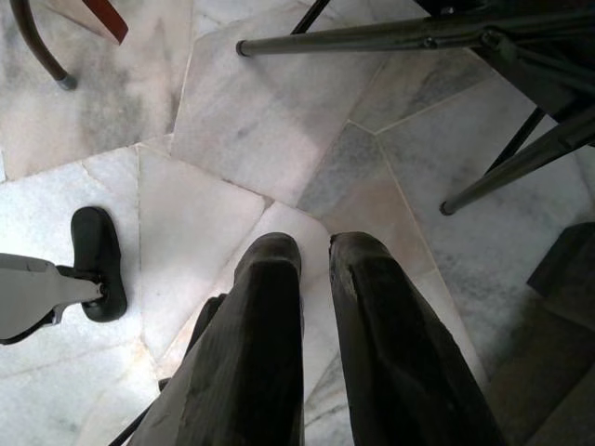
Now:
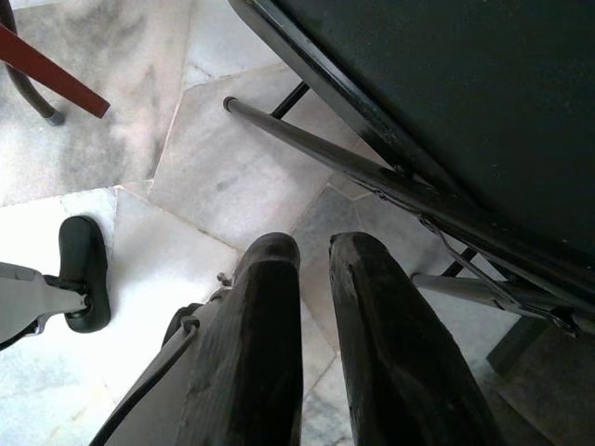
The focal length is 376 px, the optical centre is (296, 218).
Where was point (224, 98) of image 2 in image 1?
[236, 43]
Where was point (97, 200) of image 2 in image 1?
[119, 160]
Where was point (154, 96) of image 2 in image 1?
[166, 49]
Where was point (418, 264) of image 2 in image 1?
[447, 192]
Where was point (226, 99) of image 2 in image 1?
[238, 43]
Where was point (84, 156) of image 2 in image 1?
[101, 117]
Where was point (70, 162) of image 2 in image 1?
[88, 124]
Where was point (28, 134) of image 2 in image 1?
[44, 100]
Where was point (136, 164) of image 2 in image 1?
[154, 120]
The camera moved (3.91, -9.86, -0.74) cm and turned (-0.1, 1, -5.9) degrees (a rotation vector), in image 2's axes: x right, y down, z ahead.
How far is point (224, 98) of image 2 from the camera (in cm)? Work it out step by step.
Match in image 1: (236, 43)
Lens distortion: small
Without the rotation = (236, 43) rotated by (0.1, -1, 5.9) degrees = (248, 36)
Disparity in y = 36 − 98 = -62 px
Pixels from centre = 36 − 218 = -182 px
Depth = (focal length × move down − pixels from centre × move ahead) ÷ disparity = (376 × (-9.86) − (-182) × (-0.74)) ÷ (-62) = (-3707.36 − 134.68) ÷ (-62) = -3842.04 ÷ (-62) = 62.0 cm
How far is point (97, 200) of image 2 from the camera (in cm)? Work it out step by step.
Match in image 1: (119, 160)
Lens distortion: small
Without the rotation = (119, 160) rotated by (0.1, -1, 5.9) degrees = (118, 140)
Disparity in y = 140 − 200 = -60 px
Pixels from centre = 140 − 218 = -78 px
Depth = (focal length × move down − pixels from centre × move ahead) ÷ disparity = (376 × (-9.86) − (-78) × (-0.74)) ÷ (-60) = (-3707.36 − 57.72) ÷ (-60) = -3765.08 ÷ (-60) = 62.8 cm
